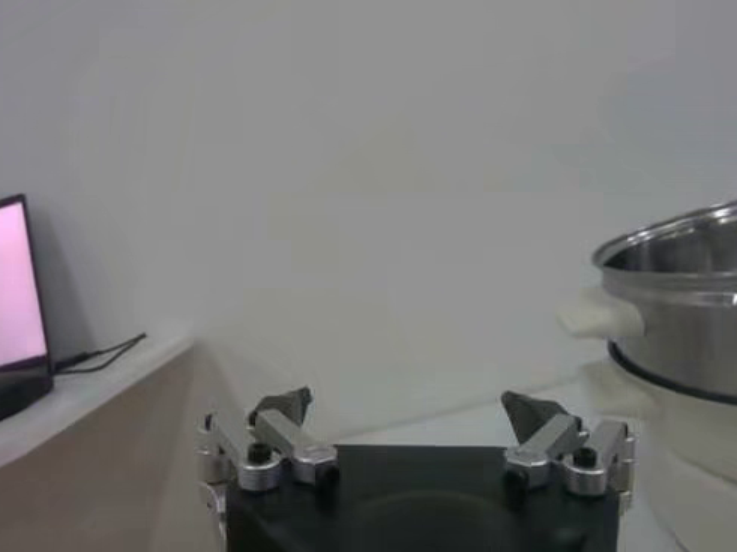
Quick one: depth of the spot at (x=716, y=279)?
Roughly 9.6 inches.
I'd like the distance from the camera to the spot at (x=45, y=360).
That's 26.4 inches.
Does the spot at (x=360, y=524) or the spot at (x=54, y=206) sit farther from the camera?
That's the spot at (x=54, y=206).
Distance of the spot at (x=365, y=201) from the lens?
Roughly 26.0 inches from the viewpoint.
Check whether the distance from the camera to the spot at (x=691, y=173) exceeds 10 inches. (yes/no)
Yes
